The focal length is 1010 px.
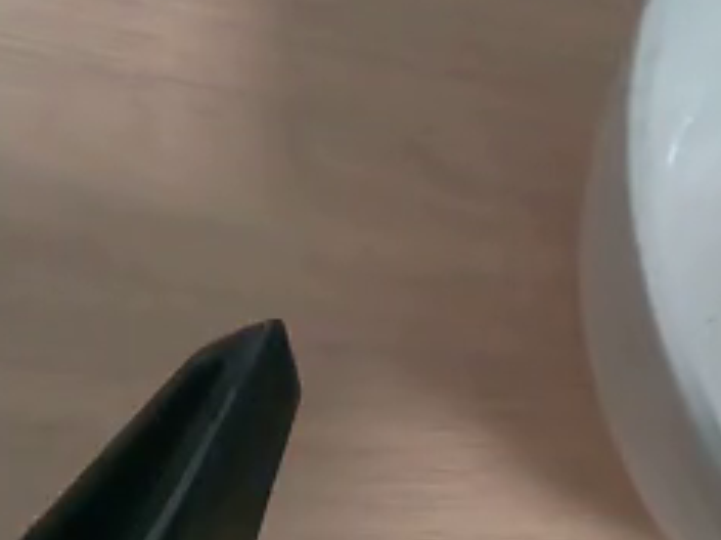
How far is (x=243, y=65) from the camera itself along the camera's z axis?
6.70 inches

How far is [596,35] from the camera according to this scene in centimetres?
17.9

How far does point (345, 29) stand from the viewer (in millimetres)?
174

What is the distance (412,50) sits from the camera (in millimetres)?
175

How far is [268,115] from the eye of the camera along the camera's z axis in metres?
0.170

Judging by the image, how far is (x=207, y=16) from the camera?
0.560 feet

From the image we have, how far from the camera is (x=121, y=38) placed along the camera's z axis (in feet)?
0.552

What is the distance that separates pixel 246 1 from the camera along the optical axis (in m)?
0.172

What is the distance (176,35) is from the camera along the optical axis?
0.557 ft
